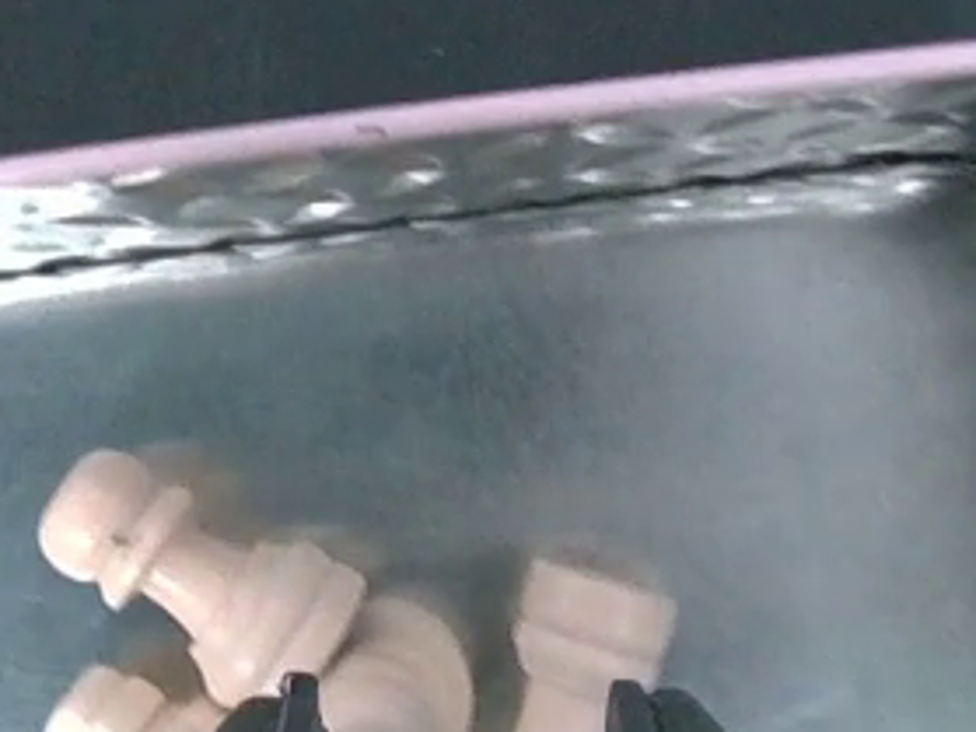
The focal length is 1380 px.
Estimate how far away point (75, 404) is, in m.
0.135
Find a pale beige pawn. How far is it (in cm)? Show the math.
Position in the image: (264, 611)
Endpoints: (57, 491), (328, 664)
Size in pixels = sqrt((328 - 57)**2 + (664 - 491)**2) = 322 px
True size ~ 2.8 cm
Distance from the camera = focal length * true size / size in pixels = 1380 * 2.8 / 322 = 12.0 cm
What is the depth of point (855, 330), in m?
0.131
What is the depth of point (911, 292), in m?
0.131
